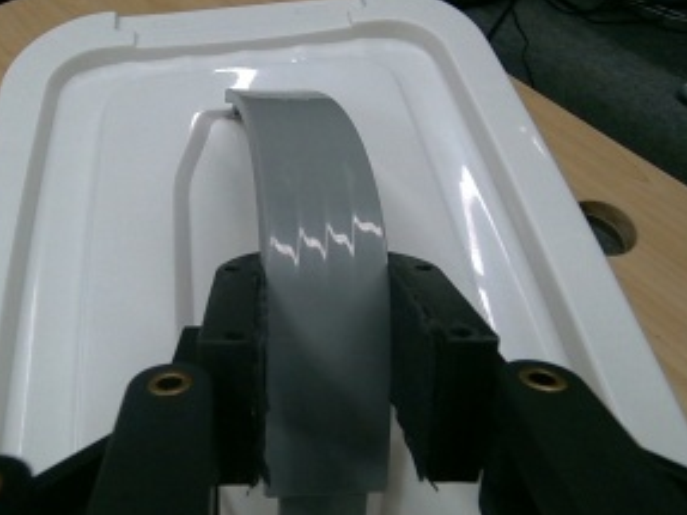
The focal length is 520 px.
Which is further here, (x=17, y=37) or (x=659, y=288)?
(x=17, y=37)

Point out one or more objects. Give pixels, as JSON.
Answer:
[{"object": "grey handle", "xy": [317, 269]}]

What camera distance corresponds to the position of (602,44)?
166.9cm

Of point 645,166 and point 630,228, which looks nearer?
point 630,228

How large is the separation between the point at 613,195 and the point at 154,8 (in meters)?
0.452

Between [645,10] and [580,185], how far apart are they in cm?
172.6

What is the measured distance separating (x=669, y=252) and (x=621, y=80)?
1400 millimetres

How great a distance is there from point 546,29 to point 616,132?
0.453 m

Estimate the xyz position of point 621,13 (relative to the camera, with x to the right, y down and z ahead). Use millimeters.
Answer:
(873, -777, 1767)

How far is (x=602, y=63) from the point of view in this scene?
1.619m

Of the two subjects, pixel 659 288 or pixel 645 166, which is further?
pixel 645 166

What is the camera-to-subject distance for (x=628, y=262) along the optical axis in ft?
1.262

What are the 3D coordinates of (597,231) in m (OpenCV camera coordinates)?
(0.189, -0.020, 0.417)

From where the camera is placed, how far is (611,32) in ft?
5.608

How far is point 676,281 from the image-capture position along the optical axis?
38.0cm

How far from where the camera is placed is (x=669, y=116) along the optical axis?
150.8cm

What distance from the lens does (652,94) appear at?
5.094 feet

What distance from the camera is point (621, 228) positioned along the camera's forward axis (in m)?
0.413
